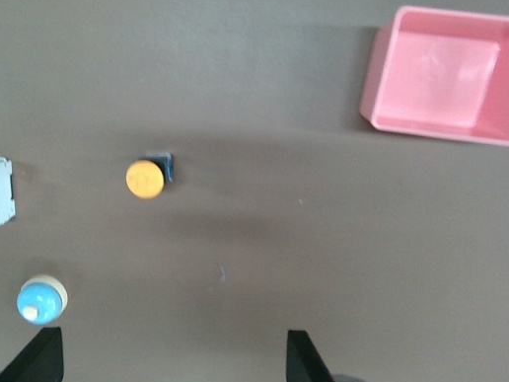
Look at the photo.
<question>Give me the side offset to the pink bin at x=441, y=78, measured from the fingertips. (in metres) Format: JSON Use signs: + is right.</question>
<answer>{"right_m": 0.277}</answer>
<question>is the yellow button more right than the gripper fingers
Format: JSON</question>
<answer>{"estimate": false}</answer>
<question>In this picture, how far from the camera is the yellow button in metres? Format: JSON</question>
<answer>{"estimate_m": 0.395}</answer>
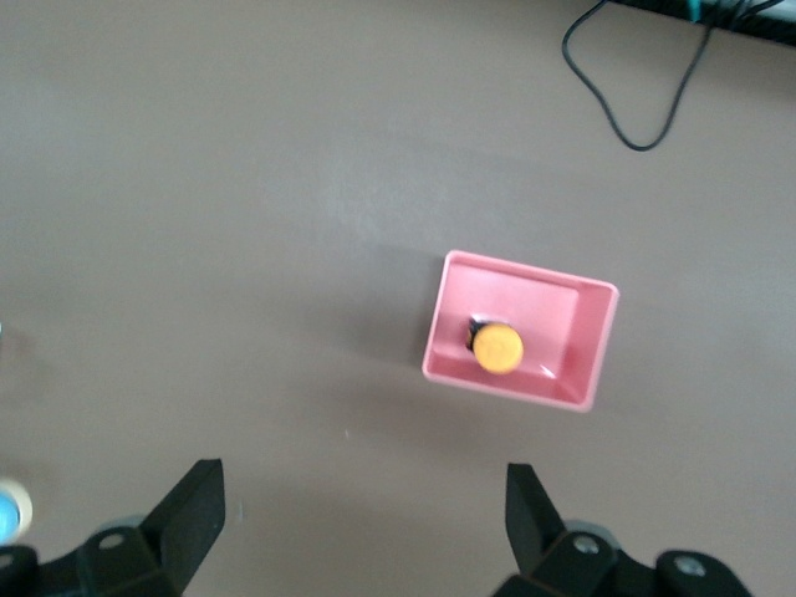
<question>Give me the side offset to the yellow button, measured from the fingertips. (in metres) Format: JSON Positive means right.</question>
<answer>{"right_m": 0.089}</answer>
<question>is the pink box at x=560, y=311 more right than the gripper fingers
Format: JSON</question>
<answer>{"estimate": true}</answer>
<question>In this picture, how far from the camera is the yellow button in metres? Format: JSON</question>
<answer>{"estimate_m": 0.389}</answer>
